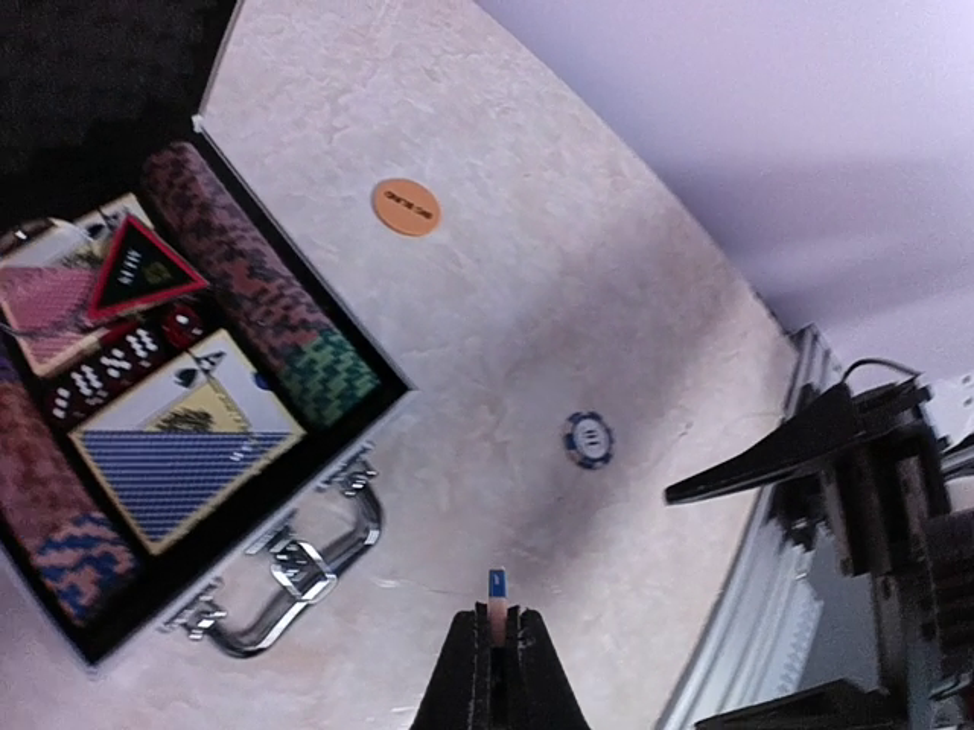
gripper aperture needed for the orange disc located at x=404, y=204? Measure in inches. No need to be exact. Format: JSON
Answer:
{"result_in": 2}
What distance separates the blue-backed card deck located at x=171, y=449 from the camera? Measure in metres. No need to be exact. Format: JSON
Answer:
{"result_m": 0.20}
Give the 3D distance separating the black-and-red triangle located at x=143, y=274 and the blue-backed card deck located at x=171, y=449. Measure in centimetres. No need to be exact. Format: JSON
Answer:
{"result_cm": 8}
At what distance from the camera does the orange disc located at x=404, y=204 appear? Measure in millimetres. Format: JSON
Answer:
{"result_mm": 351}
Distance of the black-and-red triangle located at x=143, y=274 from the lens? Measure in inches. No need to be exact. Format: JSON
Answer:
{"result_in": 8}
